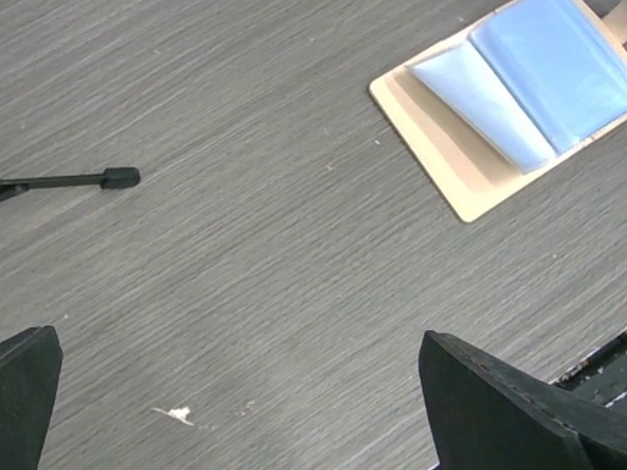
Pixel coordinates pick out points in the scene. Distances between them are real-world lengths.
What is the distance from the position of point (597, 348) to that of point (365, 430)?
144mm

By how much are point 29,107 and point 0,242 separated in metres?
0.084

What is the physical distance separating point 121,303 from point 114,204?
0.058 meters

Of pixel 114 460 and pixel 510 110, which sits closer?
pixel 114 460

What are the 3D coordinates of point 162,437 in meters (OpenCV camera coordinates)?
(-0.081, 0.109, 0.323)

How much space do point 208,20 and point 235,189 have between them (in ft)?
0.368

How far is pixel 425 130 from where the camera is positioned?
1.275 feet

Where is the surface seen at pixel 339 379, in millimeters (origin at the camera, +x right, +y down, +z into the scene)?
(13, 80, 345)

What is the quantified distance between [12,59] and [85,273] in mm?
142

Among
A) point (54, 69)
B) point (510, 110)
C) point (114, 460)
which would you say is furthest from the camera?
point (510, 110)

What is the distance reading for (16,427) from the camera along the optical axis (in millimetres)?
113

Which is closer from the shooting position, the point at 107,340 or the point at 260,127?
the point at 107,340

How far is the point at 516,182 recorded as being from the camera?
389 millimetres

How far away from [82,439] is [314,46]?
269mm

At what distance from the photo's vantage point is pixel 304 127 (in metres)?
0.381

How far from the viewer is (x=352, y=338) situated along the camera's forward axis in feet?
1.156

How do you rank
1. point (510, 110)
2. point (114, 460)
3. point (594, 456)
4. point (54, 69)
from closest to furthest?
point (594, 456)
point (114, 460)
point (54, 69)
point (510, 110)

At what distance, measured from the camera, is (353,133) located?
0.385 metres

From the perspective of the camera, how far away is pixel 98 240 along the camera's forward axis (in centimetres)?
34.4

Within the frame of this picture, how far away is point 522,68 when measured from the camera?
0.404 m

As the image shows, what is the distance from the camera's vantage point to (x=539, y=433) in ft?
0.300

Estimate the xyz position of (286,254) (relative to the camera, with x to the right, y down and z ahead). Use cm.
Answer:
(-1.7, 1.1, 35.9)

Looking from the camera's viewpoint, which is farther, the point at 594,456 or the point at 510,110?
the point at 510,110
